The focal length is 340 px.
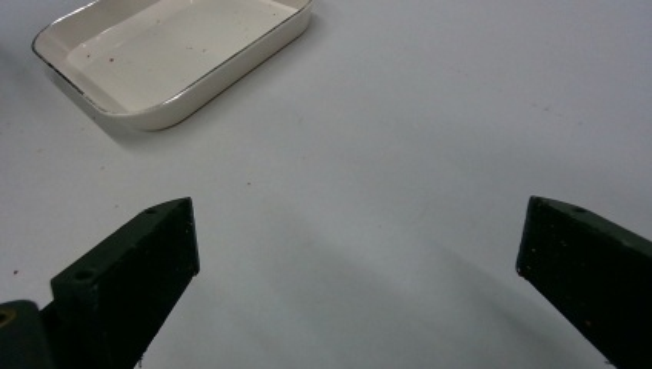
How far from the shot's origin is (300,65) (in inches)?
7.77

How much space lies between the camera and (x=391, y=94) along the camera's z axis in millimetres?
173

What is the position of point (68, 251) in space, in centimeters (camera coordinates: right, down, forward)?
(-11.0, 2.9, 14.1)

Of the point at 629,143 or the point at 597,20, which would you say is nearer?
the point at 629,143

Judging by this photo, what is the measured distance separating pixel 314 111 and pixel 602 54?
0.15m

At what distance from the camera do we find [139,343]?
65mm

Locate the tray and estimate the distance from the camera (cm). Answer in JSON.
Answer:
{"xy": [231, 59], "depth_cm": 17.8}

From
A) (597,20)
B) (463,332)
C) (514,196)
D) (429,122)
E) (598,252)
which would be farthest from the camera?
(597,20)

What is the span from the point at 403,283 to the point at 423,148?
63mm

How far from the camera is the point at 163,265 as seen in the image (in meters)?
0.07

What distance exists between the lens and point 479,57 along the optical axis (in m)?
0.18

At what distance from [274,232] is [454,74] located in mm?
125

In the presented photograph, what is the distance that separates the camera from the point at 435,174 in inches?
5.57

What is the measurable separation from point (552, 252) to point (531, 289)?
0.04m

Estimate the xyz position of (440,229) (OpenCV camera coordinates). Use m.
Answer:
(0.044, 0.017, 0.127)

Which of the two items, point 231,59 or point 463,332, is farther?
point 231,59

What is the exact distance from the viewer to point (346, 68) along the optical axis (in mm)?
190

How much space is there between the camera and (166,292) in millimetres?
75
